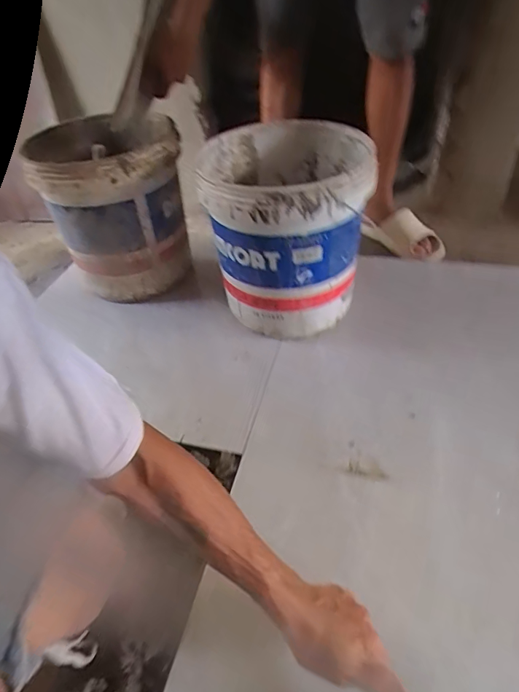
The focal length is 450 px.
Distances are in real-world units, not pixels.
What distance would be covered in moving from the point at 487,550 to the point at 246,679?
1.141 feet

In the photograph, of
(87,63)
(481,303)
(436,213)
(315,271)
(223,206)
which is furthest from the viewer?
(436,213)

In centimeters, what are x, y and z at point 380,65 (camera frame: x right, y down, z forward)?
(27.3, -63.1, 101.8)

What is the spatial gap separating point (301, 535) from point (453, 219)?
1.130m

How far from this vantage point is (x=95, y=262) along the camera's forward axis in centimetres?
97.9

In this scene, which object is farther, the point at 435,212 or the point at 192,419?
the point at 435,212

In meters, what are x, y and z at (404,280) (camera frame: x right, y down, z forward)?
(0.331, -0.151, 1.034)

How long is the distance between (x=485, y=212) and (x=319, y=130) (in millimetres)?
728

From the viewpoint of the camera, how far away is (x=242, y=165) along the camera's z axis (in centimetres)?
90.7

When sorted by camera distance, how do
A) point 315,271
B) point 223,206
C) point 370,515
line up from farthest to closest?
point 315,271
point 223,206
point 370,515

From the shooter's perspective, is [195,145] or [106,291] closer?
[106,291]

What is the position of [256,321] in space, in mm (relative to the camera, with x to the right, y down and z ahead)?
(-6, -48, 890)

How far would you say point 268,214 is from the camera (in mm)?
686

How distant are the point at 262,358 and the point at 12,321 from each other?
639mm

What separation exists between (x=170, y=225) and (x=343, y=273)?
0.395m

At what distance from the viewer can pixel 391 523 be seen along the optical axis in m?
0.630

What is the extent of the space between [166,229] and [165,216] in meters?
0.027

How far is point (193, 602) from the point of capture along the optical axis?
0.475m

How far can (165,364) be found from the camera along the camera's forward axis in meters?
0.913

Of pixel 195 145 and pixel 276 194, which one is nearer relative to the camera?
pixel 276 194

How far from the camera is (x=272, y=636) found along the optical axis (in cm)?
46.9

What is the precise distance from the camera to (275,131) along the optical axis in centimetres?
91.0

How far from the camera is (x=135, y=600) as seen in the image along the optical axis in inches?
18.68
